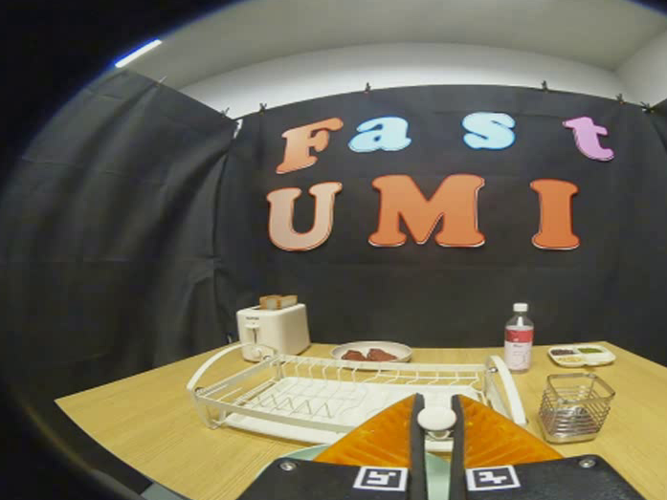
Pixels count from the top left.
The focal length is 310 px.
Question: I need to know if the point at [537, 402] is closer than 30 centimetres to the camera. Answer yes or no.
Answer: no

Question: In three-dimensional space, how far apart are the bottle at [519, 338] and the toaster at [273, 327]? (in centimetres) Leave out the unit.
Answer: 54.9

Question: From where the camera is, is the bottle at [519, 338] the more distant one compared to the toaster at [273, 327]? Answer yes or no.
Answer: no

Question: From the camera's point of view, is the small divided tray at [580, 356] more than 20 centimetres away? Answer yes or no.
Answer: yes

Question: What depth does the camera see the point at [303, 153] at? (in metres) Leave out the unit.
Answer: 1.129

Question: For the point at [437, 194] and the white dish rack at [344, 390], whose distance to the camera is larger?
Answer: point at [437, 194]

